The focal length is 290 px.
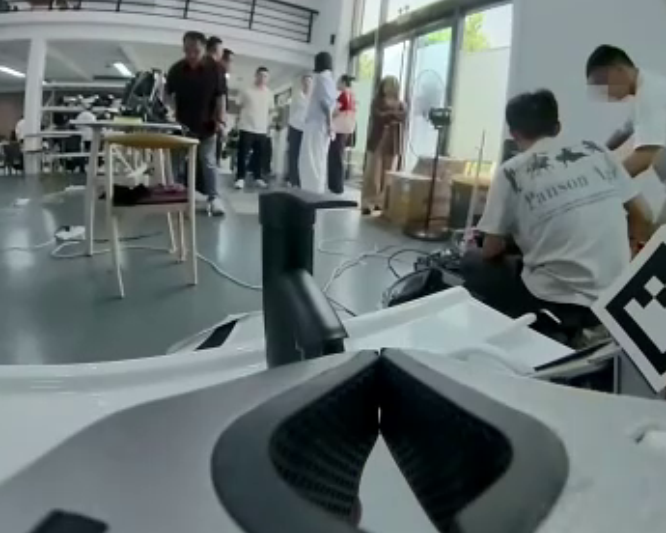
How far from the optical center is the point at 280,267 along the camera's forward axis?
21.5 centimetres

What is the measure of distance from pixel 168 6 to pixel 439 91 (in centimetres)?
480.9

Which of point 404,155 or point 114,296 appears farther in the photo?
point 404,155

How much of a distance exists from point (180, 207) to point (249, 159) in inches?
117.82

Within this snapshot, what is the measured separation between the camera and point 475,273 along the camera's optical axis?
114.5 cm

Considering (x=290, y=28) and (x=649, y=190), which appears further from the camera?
(x=290, y=28)

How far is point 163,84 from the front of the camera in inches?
64.83

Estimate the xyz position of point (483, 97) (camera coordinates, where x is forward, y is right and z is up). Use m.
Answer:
(2.417, 1.544, 1.721)

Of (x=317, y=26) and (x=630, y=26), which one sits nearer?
(x=630, y=26)

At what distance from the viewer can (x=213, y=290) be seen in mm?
1393

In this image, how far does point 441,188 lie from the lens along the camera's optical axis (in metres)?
2.55

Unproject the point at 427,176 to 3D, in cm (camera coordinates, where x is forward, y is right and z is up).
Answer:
(262.8, 91.2, 85.9)

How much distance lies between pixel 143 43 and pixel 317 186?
13.389 feet

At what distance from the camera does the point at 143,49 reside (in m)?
3.85

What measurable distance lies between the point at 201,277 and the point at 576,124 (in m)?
2.66

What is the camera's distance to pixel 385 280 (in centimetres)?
161.4

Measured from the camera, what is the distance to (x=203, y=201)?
293.0cm

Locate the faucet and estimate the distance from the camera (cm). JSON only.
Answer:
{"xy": [290, 294], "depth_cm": 19.5}
